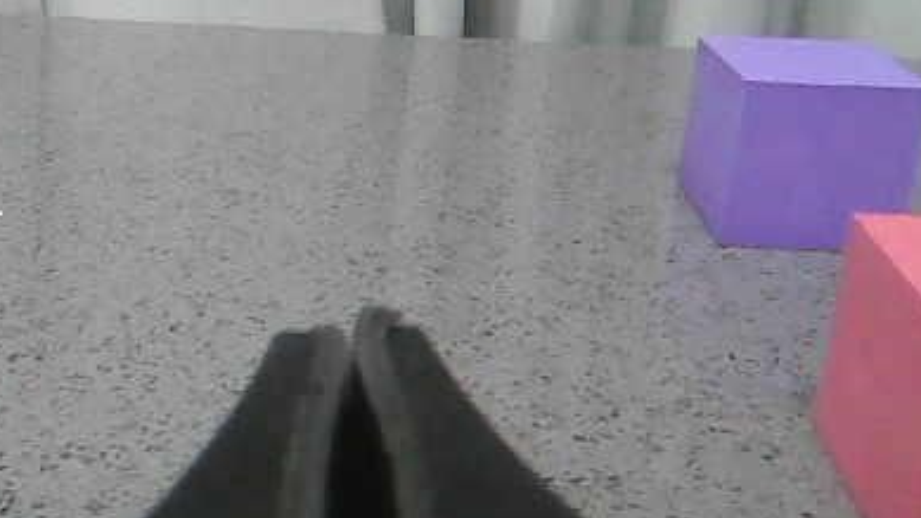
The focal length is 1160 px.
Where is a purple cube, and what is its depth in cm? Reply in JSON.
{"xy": [808, 128], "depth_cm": 38.2}
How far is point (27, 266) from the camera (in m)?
0.36
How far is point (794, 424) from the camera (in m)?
0.30
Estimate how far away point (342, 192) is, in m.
0.43
